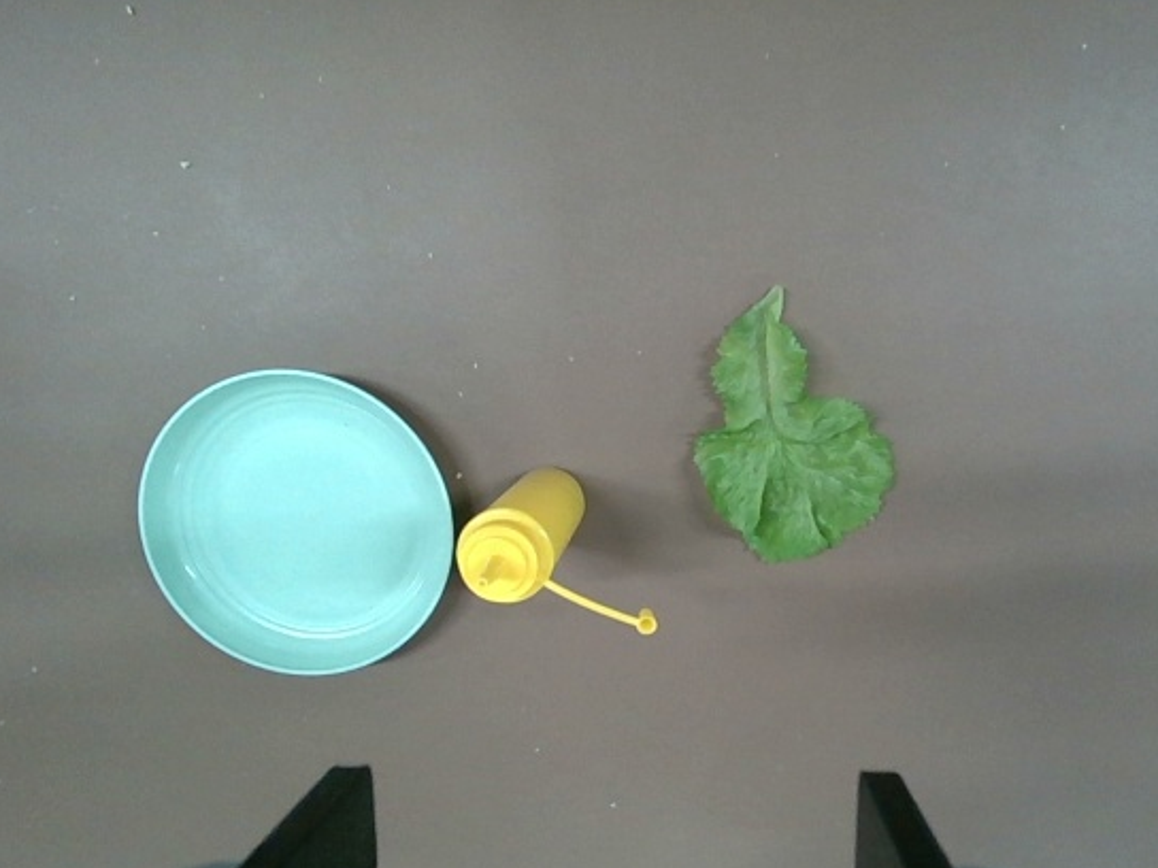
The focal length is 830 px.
Operator: Which would survive longer if the image were gradually cropped from the left: the yellow squeeze bottle at column 509, row 549 or the green lettuce leaf?
Robot: the green lettuce leaf
Operator: If the robot clears objects from left to right in the image, which does it pick first, the green lettuce leaf or the yellow squeeze bottle at column 509, row 549?
Robot: the yellow squeeze bottle
